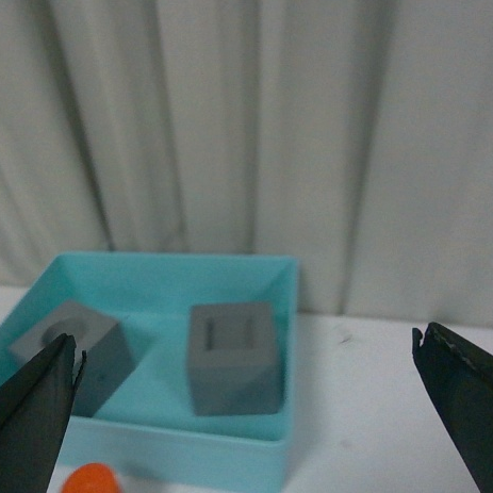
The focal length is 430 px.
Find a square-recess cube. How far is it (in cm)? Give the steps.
Position in the image: (233, 359)
Opposite edges: (231, 304), (236, 415)
Size in pixels = sqrt((236 - 231)^2 + (415 - 304)^2) = 111 px
Real size ≈ 11.3 cm
Distance = focal length * real size / size in pixels = 430 * 11.3 / 111 = 43.8 cm
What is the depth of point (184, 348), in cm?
52.7
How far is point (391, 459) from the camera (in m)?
0.392
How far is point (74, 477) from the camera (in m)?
0.325
